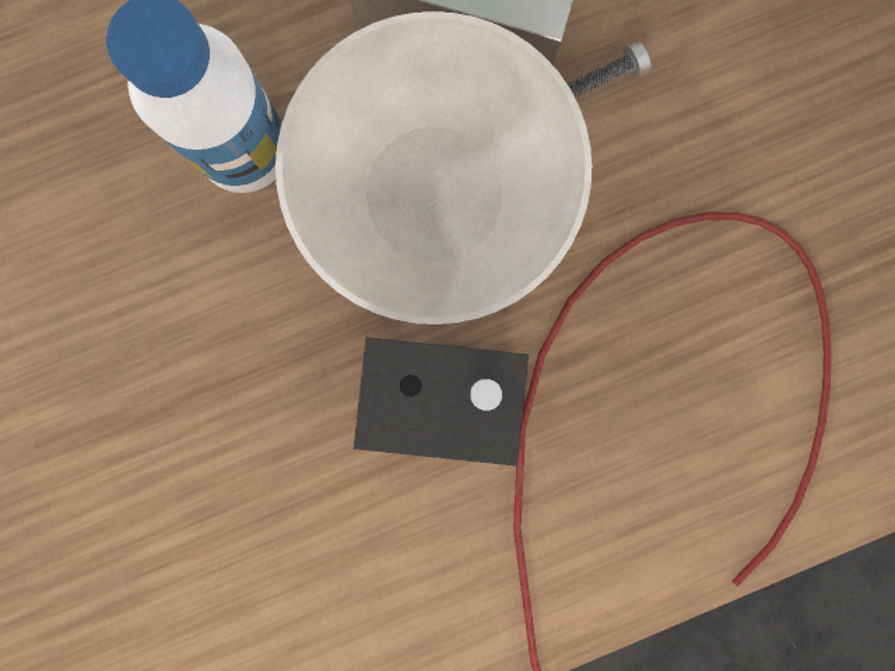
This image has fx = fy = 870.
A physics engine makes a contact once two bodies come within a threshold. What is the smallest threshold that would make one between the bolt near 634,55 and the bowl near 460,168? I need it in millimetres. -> about 24 mm
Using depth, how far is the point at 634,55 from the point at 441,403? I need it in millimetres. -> about 193 mm
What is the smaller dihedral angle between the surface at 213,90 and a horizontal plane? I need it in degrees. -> about 71 degrees
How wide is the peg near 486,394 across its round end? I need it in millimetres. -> about 11 mm
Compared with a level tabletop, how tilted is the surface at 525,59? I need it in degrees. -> about 80 degrees
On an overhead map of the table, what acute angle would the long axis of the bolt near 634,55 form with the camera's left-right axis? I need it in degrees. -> about 26 degrees
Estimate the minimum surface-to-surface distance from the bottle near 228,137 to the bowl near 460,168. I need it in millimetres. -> about 8 mm
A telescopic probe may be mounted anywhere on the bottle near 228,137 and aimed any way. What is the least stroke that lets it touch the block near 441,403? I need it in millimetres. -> about 92 mm
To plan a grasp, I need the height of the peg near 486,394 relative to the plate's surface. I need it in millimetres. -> about 11 mm
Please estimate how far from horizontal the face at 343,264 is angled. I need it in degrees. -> about 61 degrees
